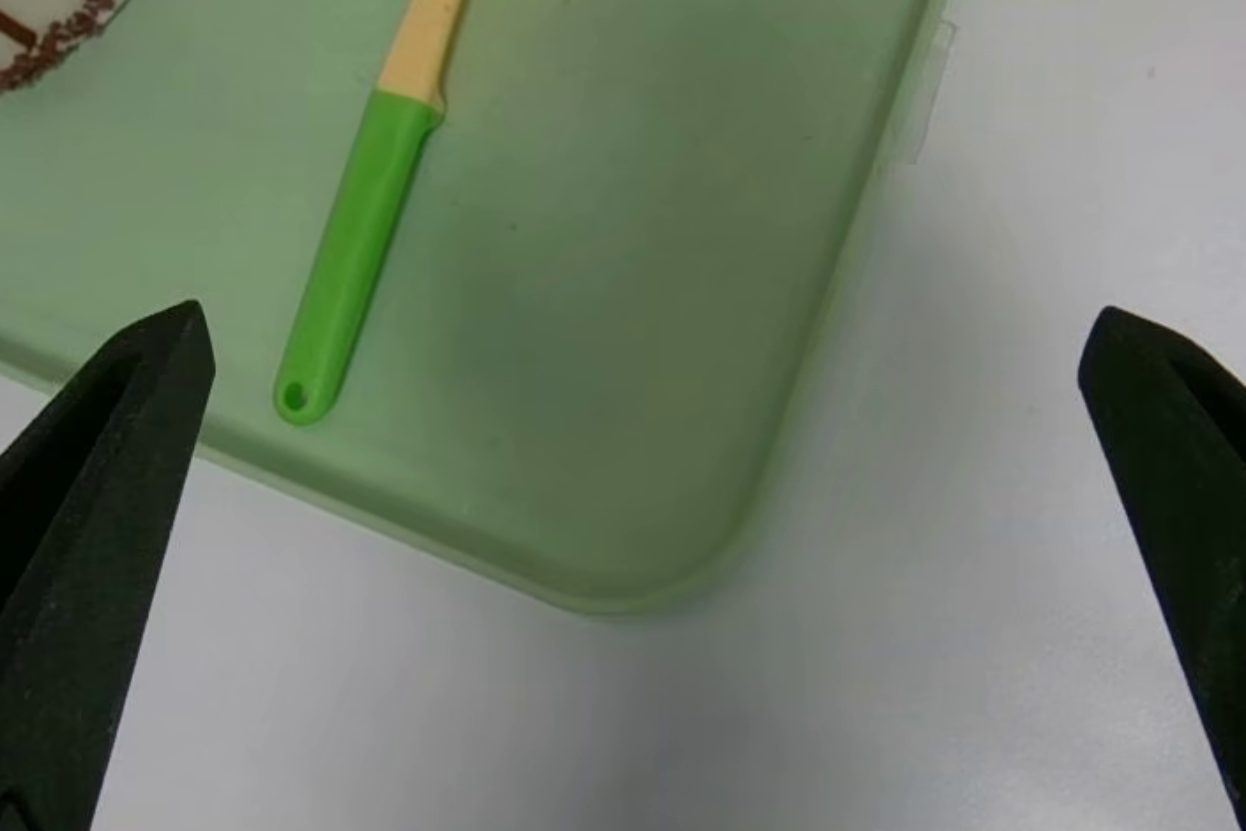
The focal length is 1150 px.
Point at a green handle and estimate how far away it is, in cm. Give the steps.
Location: (396, 121)
Edge pixels: (289, 422), (408, 98)
Span in pixels = sqrt((408 - 289)^2 + (422 - 98)^2) = 345 px
True span: about 7.7 cm
Depth = focal length * true span / span in pixels = 1150 * 7.7 / 345 = 25.7 cm
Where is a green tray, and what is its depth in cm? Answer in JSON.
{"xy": [702, 15], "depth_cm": 25.2}
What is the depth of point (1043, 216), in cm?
22.9
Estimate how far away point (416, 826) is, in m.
0.251
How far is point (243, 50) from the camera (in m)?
0.283
